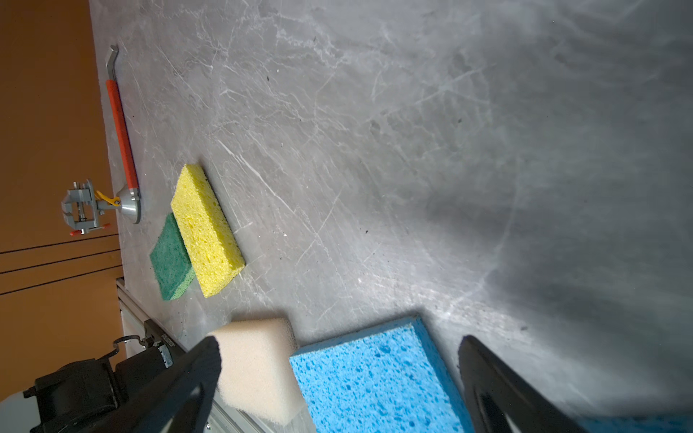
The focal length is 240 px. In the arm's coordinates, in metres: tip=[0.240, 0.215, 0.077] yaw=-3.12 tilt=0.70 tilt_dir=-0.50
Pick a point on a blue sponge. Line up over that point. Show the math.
Blue sponge: at (374, 377)
Going straight down, the gripper lands at: (406, 288)
Error right in the image ≈ -0.013 m
Error up in the image ≈ -0.055 m
Image right, in the arm's axes = (cos(yaw), sin(yaw)) = (cos(-3.12), sin(-3.12)) = (-1.000, -0.022)
Image up, in the arm's axes = (-sin(yaw), cos(yaw)) = (0.022, -1.000)
Move = error right · image right + error up · image up = -0.013 · (-1.000, -0.022) + (-0.055) · (0.022, -1.000) = (0.012, 0.055) m
New position = tip + move = (0.240, 0.215) + (0.012, 0.055) = (0.252, 0.270) m
Distance to move = √(0.012² + 0.055²) = 0.056 m
Lined up before the move (within 0.02 m)? 0.056 ≥ 0.02, so no
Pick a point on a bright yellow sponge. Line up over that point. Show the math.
Bright yellow sponge: at (217, 260)
Going straight down, the gripper lands at: (406, 288)
Error right in the image ≈ -0.192 m
Error up in the image ≈ -0.018 m, ignoring height (the point only appears above the landing spot because of the viewpoint)
Image right, in the arm's axes = (cos(yaw), sin(yaw)) = (cos(-3.12), sin(-3.12)) = (-1.000, -0.022)
Image up, in the arm's axes = (-sin(yaw), cos(yaw)) = (0.022, -1.000)
Move = error right · image right + error up · image up = -0.192 · (-1.000, -0.022) + (-0.018) · (0.022, -1.000) = (0.192, 0.022) m
New position = tip + move = (0.240, 0.215) + (0.192, 0.022) = (0.432, 0.237) m
Distance to move = √(0.192² + 0.022²) = 0.193 m
Lined up before the move (within 0.02 m)? 0.193 ≥ 0.02, so no
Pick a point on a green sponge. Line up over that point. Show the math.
Green sponge: at (171, 265)
Going straight down, the gripper lands at: (406, 288)
Error right in the image ≈ -0.302 m
Error up in the image ≈ -0.045 m, ignoring height (the point only appears above the landing spot because of the viewpoint)
Image right, in the arm's axes = (cos(yaw), sin(yaw)) = (cos(-3.12), sin(-3.12)) = (-1.000, -0.022)
Image up, in the arm's axes = (-sin(yaw), cos(yaw)) = (0.022, -1.000)
Move = error right · image right + error up · image up = -0.302 · (-1.000, -0.022) + (-0.045) · (0.022, -1.000) = (0.301, 0.052) m
New position = tip + move = (0.240, 0.215) + (0.301, 0.052) = (0.541, 0.267) m
Distance to move = √(0.301² + 0.052²) = 0.305 m
Lined up before the move (within 0.02 m)? 0.305 ≥ 0.02, so no
